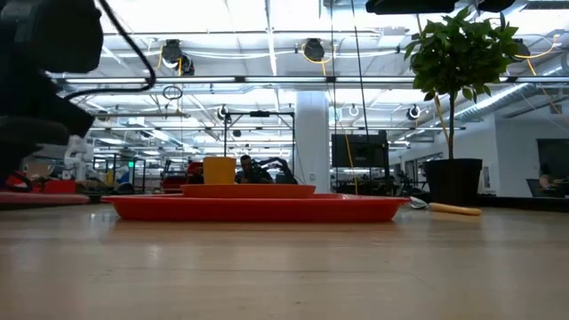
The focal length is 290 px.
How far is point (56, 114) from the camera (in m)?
0.329
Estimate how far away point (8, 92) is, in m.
0.288
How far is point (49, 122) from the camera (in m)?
0.267
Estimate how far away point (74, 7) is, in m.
0.264
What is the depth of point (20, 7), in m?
0.256
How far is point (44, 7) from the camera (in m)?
0.243
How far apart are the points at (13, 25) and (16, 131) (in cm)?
9.9
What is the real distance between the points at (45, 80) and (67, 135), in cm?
8.6
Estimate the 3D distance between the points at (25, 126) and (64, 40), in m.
0.084
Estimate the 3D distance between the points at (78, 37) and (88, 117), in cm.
11.8
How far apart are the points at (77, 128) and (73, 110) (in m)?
0.021
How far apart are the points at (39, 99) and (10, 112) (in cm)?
7.9
